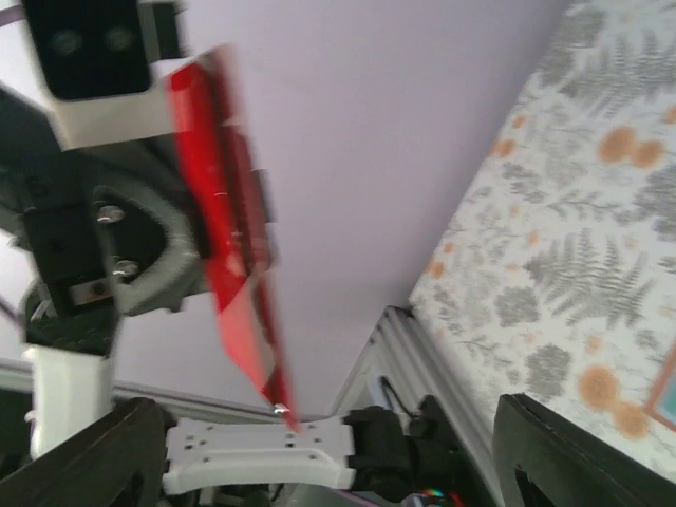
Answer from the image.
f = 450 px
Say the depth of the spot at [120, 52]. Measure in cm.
17.0cm.
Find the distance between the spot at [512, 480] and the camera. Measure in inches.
3.6in.
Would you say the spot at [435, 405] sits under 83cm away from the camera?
Yep.
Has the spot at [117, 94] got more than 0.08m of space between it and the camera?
Yep.
